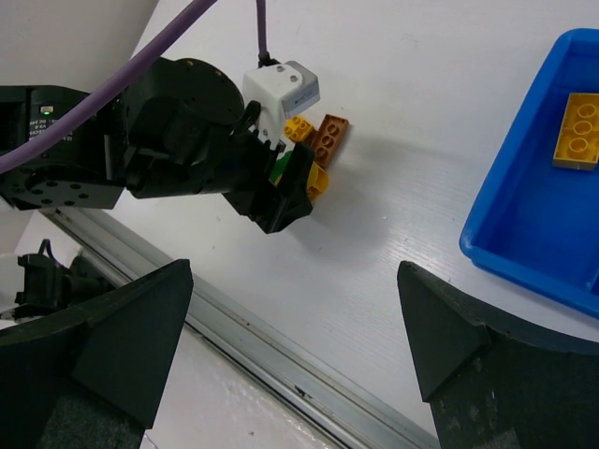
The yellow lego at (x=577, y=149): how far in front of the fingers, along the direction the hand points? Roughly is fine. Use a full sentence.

Projected onto the approach axis, the distance from the fingertips to the yellow lego at (x=577, y=149) comes to 18 centimetres.

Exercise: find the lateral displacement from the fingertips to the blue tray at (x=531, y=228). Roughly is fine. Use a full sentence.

Measured left/right from the fingertips, the blue tray sits 21 centimetres to the right.

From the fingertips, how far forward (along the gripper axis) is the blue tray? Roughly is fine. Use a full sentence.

The blue tray lies ahead of the gripper tips, along the gripper axis, by 13 centimetres.

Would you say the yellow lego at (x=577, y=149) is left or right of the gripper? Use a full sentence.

The lateral correction needed for the yellow lego at (x=577, y=149) is to the right.

